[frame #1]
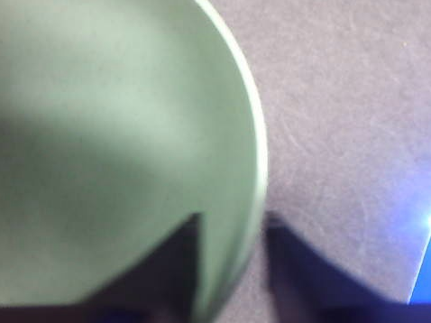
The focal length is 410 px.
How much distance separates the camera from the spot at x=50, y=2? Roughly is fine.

15cm

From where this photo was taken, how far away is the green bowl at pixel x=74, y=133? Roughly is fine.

18cm

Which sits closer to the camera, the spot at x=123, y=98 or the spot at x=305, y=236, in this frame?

the spot at x=123, y=98

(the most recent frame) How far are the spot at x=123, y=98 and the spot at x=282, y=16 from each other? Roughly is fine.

13cm

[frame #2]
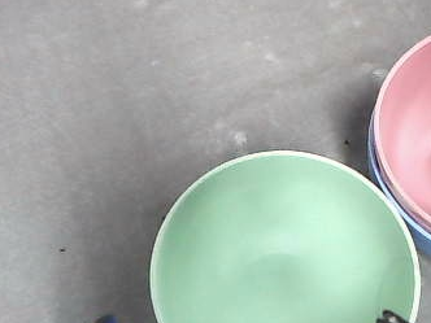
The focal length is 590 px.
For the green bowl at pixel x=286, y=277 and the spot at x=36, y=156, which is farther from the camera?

the spot at x=36, y=156

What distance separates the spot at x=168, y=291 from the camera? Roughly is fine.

34cm

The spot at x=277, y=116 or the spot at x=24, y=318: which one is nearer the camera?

the spot at x=24, y=318

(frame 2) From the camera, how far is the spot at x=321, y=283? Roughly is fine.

38cm

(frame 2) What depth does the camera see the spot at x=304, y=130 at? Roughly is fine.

45cm

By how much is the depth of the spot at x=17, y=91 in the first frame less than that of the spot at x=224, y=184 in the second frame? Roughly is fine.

19cm

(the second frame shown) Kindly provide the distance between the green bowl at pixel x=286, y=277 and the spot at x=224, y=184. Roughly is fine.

8cm

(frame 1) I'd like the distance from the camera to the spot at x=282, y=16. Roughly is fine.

25cm

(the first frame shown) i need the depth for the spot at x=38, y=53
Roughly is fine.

16cm

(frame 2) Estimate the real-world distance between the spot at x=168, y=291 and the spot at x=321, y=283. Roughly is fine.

11cm

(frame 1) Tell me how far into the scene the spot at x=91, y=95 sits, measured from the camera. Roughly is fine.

18cm

